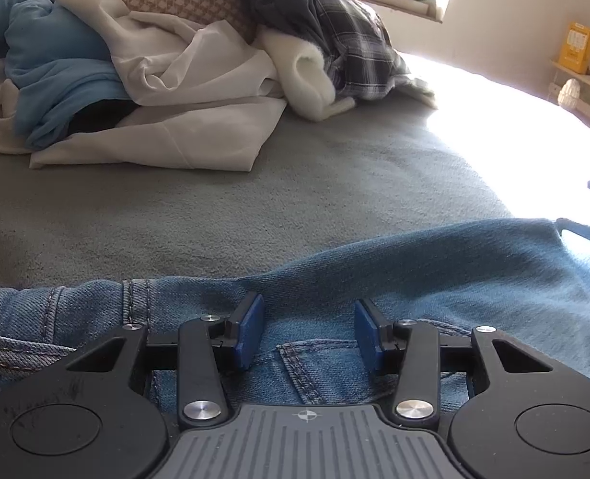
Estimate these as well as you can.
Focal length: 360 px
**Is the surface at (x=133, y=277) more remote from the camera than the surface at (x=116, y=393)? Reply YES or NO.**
YES

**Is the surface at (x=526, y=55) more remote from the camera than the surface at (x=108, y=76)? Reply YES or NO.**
YES

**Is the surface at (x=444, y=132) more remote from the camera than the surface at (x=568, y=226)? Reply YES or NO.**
YES

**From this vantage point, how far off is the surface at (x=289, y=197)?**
0.241 meters

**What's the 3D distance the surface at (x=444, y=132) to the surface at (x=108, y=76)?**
0.367 meters

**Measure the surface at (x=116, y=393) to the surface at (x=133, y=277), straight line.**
0.115 meters

